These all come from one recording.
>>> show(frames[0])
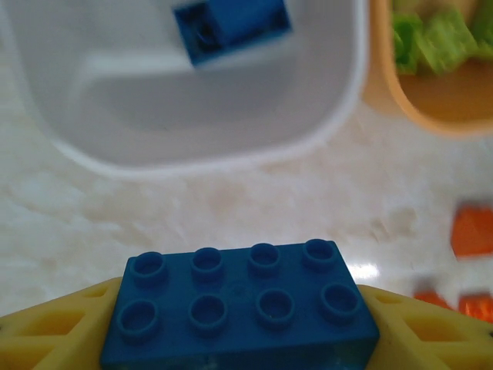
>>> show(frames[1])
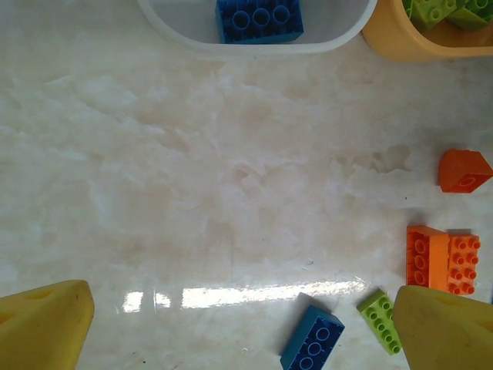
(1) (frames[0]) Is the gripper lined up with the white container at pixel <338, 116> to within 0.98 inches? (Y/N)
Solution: N
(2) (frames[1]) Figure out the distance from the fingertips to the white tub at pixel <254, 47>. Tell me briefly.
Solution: About 6.3 inches from the white tub at pixel <254, 47>.
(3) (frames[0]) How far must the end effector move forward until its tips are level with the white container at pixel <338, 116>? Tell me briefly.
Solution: 3.3 inches or so.
